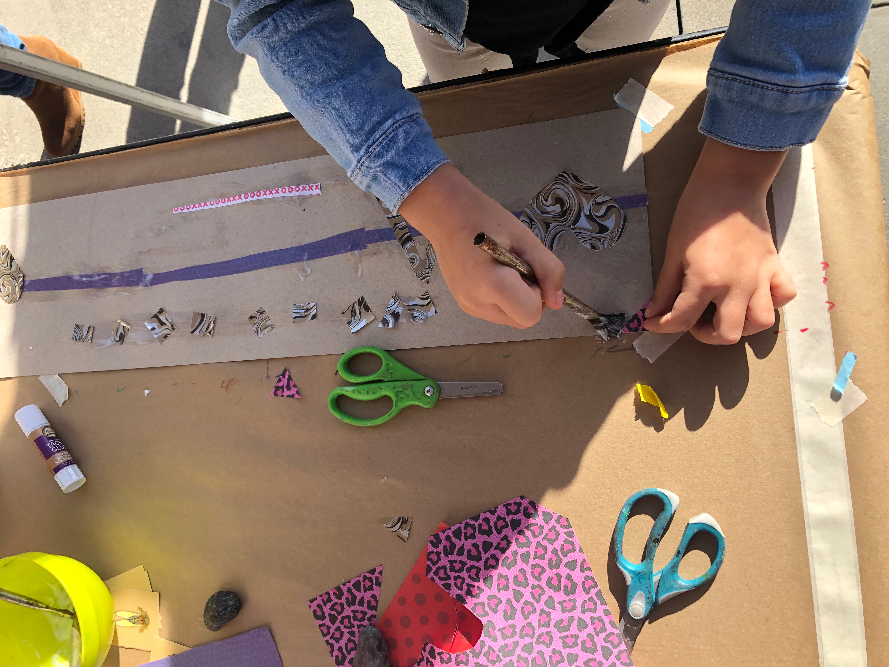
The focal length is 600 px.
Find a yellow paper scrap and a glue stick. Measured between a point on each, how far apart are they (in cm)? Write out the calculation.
Yellow paper scrap: at (139, 614), depth ≈ 49.7 cm
Glue stick: at (51, 448), depth ≈ 52.1 cm
Offset across the image ≈ 15.9 cm
Depth offset = 52.1 - 49.7 = 2.4 cm
Distance = sqrt(offset across the image^2 + depth offset^2) = sqrt(15.9^2 + 2.4^2) = 16.1 cm
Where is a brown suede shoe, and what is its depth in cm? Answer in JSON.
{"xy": [56, 103], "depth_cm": 80.7}
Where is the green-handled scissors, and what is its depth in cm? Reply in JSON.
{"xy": [398, 388], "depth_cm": 47.1}
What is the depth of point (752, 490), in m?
0.421
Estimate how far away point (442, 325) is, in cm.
47.9
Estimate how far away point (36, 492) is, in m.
0.536
